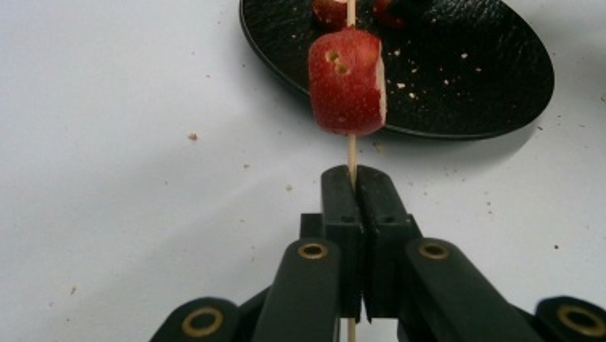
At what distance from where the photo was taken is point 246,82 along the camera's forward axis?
0.684 ft

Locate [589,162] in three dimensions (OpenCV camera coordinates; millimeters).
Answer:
(175, -5, 205)

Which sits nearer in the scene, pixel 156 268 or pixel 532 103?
pixel 156 268

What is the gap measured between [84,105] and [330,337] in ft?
0.613

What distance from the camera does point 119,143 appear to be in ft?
0.565

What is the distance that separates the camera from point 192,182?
0.164m

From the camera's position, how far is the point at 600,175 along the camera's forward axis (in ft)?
0.653

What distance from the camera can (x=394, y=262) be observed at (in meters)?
0.075

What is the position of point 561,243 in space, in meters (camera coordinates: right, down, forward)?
(0.129, 0.036, 0.167)

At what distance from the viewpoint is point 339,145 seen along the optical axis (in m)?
0.188

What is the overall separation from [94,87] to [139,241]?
9.9 cm

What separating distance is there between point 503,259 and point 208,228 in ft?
0.445

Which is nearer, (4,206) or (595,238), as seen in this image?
(4,206)

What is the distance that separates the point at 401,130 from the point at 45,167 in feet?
0.538

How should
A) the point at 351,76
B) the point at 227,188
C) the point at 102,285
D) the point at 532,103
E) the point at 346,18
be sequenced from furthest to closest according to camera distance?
1. the point at 346,18
2. the point at 532,103
3. the point at 227,188
4. the point at 102,285
5. the point at 351,76

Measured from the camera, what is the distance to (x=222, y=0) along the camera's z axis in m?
0.258

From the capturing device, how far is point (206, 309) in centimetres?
6.0

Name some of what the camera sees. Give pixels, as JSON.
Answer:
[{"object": "skewer", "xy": [351, 153]}]
